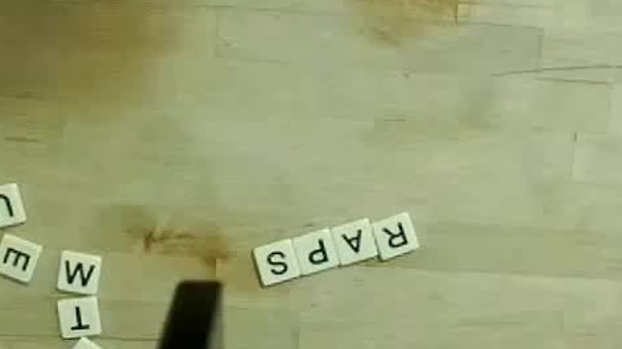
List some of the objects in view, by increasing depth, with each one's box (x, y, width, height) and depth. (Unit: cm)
- white letter tile: [332, 219, 46, 47], 45.3 cm
- white letter tile: [373, 212, 47, 49], 45.3 cm
- white letter tile: [293, 229, 46, 48], 45.4 cm
- white letter tile: [57, 250, 44, 45], 45.4 cm
- white letter tile: [253, 240, 47, 47], 45.5 cm
- white letter tile: [57, 296, 46, 44], 45.8 cm

